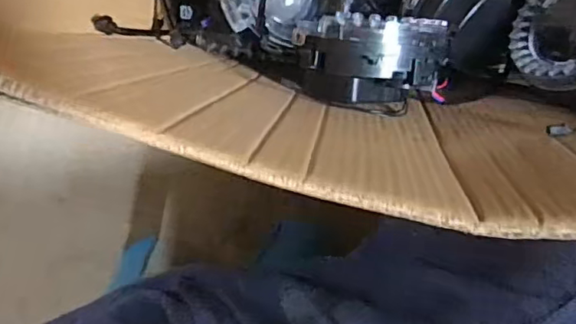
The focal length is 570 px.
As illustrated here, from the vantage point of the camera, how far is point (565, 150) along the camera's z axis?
325mm

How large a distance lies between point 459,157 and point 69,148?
64.8cm

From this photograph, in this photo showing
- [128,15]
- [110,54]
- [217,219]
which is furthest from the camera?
[217,219]

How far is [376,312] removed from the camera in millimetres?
328

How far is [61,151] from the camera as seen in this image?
2.735 ft

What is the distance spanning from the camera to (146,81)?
375 mm

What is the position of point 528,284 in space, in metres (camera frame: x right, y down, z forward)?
(0.125, 0.064, 0.294)

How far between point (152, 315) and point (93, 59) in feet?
0.54

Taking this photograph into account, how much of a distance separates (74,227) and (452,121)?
619 mm

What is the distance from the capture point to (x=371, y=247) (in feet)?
1.13

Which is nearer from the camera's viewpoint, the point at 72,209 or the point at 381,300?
the point at 381,300

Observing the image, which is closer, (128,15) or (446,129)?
(446,129)

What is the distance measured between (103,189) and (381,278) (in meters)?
0.60

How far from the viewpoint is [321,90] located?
0.44 m

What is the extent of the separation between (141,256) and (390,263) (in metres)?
0.53

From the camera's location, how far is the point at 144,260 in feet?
2.60

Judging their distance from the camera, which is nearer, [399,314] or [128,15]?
[399,314]

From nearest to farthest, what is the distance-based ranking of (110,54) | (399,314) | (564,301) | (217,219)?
(564,301) → (399,314) → (110,54) → (217,219)

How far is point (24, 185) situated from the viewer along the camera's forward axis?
2.727 feet

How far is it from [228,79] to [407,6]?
0.513 ft

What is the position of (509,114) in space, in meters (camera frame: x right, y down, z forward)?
(0.169, -0.036, 0.423)

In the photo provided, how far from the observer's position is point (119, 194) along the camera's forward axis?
2.795 feet

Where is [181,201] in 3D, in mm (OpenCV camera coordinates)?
(-139, 50, 782)
